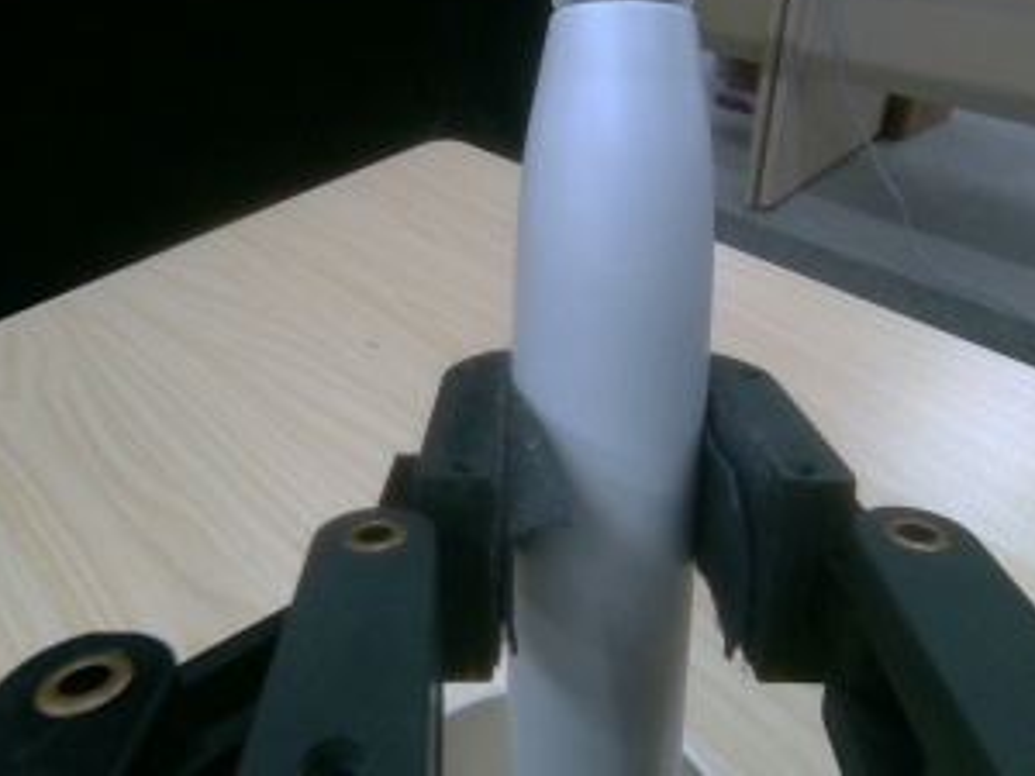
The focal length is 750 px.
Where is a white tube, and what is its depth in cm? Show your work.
Location: (615, 250)
Endpoints: (519, 385), (705, 391)
Apparent size = sqrt((705 - 519)**2 + (391 - 385)**2) = 186 px
Actual size ~ 2.2 cm
Depth = focal length * actual size / apparent size = 750 * 2.2 / 186 = 8.9 cm
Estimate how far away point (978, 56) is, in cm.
138.1
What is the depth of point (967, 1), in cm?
135.0
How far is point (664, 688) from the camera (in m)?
0.096
